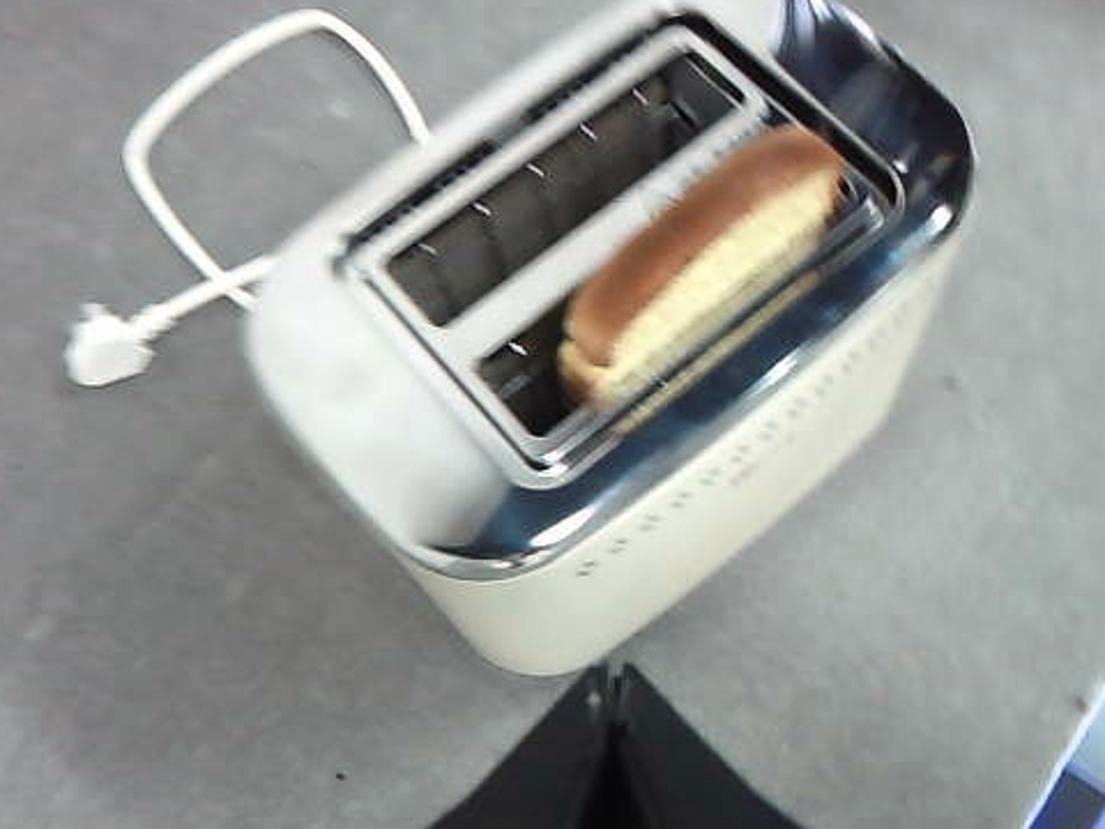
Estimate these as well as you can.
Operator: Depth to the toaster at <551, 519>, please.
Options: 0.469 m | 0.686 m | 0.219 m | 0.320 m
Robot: 0.320 m
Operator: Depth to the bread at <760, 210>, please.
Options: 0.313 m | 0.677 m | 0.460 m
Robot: 0.313 m
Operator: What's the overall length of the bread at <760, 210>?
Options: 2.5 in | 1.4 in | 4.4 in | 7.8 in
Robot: 4.4 in
